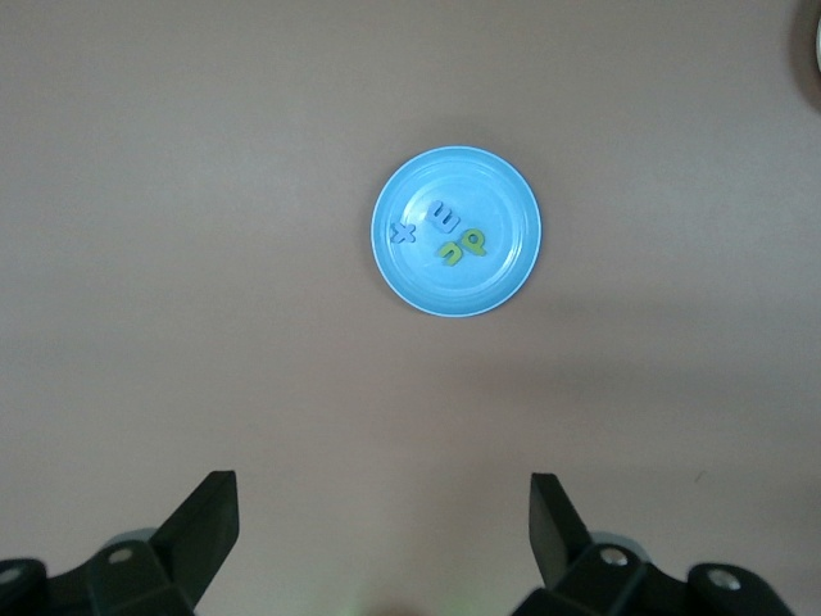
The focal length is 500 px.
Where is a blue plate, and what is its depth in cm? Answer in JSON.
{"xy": [457, 223], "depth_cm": 60.2}
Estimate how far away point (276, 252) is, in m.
0.621
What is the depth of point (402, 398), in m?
0.646
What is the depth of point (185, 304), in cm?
63.6
